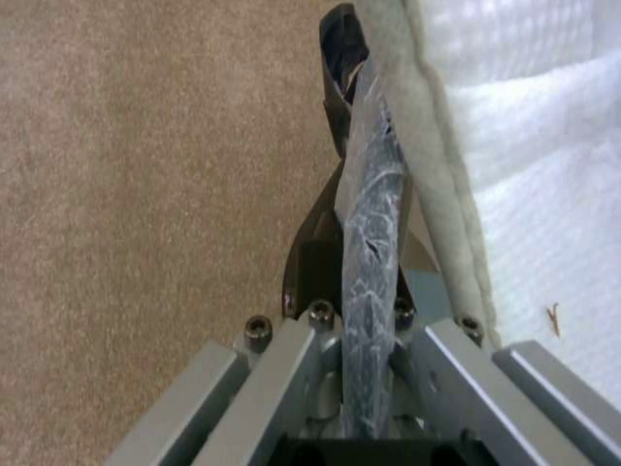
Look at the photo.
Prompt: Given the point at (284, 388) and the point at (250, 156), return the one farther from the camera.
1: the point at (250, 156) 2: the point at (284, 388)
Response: 1

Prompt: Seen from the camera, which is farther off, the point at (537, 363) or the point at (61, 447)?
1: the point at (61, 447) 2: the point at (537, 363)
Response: 1

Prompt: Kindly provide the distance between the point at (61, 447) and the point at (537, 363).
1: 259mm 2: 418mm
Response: 2

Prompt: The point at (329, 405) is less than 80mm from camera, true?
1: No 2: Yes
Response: 1

